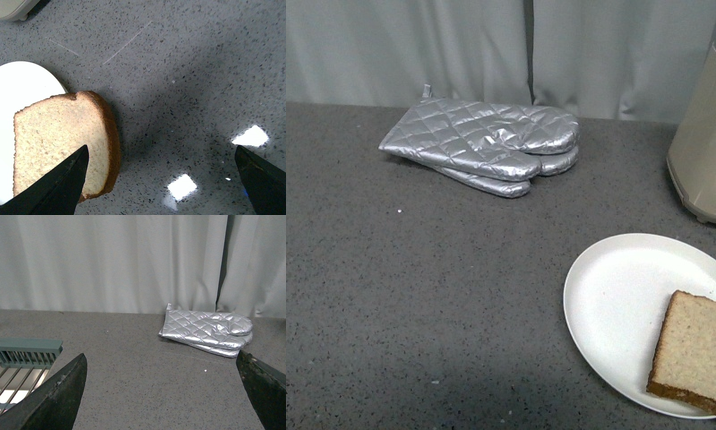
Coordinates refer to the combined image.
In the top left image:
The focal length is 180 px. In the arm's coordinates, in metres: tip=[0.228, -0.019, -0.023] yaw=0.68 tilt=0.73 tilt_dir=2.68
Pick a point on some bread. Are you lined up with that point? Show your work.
Bread: at (62, 143)
Spot straight below the gripper: (176, 143)
Error right in the picture ~ -0.095 m
Error up in the picture ~ -0.002 m
Picture right, in the arm's axes = (cos(yaw), sin(yaw)) = (cos(0.68), sin(0.68)) = (0.778, 0.629)
Picture up, in the arm's axes = (-sin(yaw), cos(yaw)) = (-0.629, 0.778)
Move = error right * picture right + error up * picture up = -0.095 * (0.778, 0.629) + (-0.002) * (-0.629, 0.778) = (-0.073, -0.061) m
New position = tip + move = (0.228, -0.019) + (-0.073, -0.061) = (0.155, -0.080) m
Length of the move = sqrt((-0.073)**2 + (-0.061)**2) = 0.095 m
Lined up (within 0.02 m)? 0.095 >= 0.02, so no
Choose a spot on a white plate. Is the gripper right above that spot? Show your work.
White plate: at (17, 84)
Spot straight below the gripper: (176, 143)
Error right in the picture ~ -0.191 m
Error up in the picture ~ 0.064 m
Picture right, in the arm's axes = (cos(yaw), sin(yaw)) = (cos(0.68), sin(0.68)) = (0.778, 0.629)
Picture up, in the arm's axes = (-sin(yaw), cos(yaw)) = (-0.629, 0.778)
Move = error right * picture right + error up * picture up = -0.191 * (0.778, 0.629) + 0.064 * (-0.629, 0.778) = (-0.189, -0.070) m
New position = tip + move = (0.228, -0.019) + (-0.189, -0.070) = (0.039, -0.089) m
Length of the move = sqrt((-0.189)**2 + (-0.070)**2) = 0.202 m
Lined up (within 0.02 m)? 0.202 >= 0.02, so no
